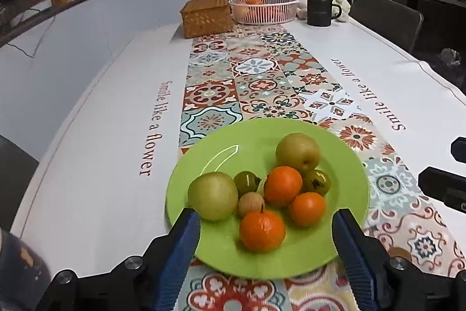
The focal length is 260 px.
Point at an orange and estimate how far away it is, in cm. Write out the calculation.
Location: (284, 183)
Endpoints: (266, 179), (297, 194)
Apparent size = sqrt((297 - 266)^2 + (194 - 179)^2) = 34 px
True size: about 3.3 cm
Depth = focal length * true size / apparent size = 260 * 3.3 / 34 = 25.2 cm
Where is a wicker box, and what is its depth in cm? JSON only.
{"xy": [207, 15], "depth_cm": 70.6}
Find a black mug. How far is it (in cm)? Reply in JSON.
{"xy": [318, 8], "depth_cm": 73.5}
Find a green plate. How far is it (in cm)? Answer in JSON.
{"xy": [244, 145], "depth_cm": 32.9}
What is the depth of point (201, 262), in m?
0.223
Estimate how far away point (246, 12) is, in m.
0.787
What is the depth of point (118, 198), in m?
0.283
